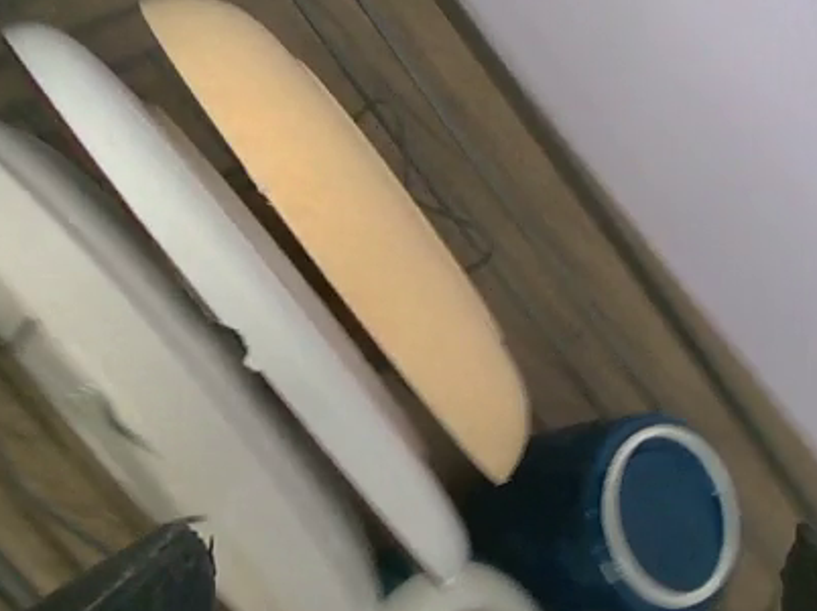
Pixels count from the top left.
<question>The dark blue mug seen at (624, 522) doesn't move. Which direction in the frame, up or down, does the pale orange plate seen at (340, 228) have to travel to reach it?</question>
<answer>down</answer>
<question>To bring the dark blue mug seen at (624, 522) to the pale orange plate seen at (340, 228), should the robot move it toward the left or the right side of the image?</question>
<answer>left</answer>
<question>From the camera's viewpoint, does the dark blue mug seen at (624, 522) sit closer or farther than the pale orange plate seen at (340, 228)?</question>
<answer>farther</answer>
